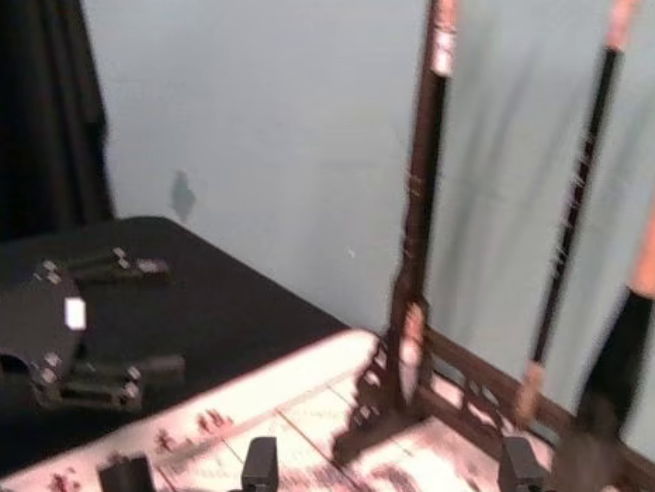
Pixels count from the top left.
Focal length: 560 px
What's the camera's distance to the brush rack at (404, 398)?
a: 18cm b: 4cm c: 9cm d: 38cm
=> d
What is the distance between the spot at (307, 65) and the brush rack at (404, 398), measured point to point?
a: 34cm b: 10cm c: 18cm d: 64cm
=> a
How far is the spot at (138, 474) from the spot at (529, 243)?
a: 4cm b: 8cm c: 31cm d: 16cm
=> c
